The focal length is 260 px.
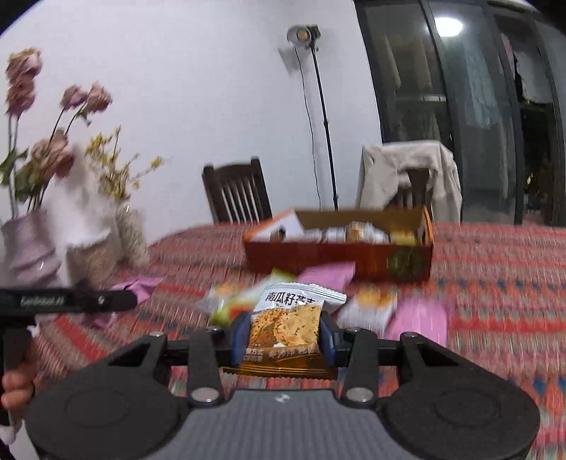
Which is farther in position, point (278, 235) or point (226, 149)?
point (226, 149)

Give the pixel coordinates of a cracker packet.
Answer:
(286, 325)

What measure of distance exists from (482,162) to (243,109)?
190.3 cm

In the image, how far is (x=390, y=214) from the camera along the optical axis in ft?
1.83

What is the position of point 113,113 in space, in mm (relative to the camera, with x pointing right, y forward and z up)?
(-557, 631, 463)

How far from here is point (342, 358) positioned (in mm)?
94

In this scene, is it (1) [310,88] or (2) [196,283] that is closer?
(2) [196,283]

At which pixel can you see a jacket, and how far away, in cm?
(378,178), 123.2 cm

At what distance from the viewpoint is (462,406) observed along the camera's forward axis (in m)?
0.04

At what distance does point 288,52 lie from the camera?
61.06 inches

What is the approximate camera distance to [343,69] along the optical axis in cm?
156.8

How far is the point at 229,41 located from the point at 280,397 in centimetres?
160.7

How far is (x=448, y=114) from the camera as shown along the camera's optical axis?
1509mm

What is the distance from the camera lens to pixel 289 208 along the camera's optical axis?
1.66 metres

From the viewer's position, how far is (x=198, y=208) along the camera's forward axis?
1.02 metres

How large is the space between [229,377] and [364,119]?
1944 millimetres

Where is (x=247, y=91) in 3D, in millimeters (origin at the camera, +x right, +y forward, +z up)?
(-199, 1231, 899)

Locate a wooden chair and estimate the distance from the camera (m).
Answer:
[237,193], 1.190 m

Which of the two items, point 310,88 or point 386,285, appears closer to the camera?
point 386,285

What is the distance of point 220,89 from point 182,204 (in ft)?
2.04
